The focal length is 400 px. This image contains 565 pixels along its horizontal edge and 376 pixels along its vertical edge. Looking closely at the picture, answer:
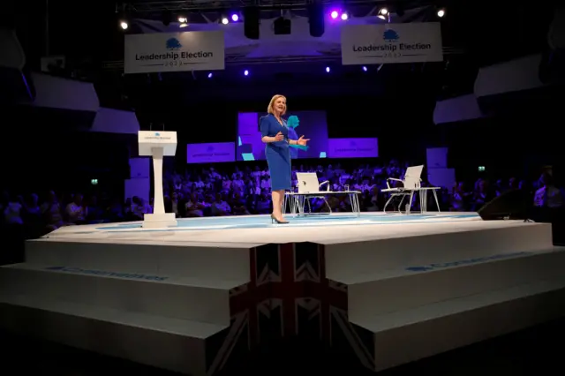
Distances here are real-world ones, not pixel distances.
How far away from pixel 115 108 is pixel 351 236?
34.4 ft

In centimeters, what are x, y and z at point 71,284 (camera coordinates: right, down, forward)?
(-162, 74, 309)

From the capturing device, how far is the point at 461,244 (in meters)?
3.26

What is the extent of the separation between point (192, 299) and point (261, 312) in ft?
1.45

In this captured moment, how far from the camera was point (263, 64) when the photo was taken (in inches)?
437

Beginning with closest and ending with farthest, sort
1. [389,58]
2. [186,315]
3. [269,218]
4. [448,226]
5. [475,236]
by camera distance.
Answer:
1. [186,315]
2. [475,236]
3. [448,226]
4. [269,218]
5. [389,58]

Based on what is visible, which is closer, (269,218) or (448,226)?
(448,226)

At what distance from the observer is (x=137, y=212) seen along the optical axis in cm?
938

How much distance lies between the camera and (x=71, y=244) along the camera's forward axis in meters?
3.44

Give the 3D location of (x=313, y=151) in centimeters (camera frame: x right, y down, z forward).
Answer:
(108, -127, 1393)

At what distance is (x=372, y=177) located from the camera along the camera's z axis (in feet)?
40.9

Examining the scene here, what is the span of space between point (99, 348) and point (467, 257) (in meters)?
2.82

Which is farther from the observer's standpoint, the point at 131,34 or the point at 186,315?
the point at 131,34

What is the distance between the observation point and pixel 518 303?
9.25ft

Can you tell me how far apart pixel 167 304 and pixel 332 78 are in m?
13.0

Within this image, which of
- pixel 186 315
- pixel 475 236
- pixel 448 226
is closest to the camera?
pixel 186 315

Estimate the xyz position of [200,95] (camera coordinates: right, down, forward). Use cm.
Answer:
(-300, -339, 1483)

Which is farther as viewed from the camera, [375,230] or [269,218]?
[269,218]

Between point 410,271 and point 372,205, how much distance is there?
725 cm

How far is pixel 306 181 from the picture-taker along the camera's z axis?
6.59 m

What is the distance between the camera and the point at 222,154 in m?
14.2

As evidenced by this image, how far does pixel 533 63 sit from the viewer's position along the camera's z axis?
888cm

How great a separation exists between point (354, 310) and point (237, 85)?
524 inches
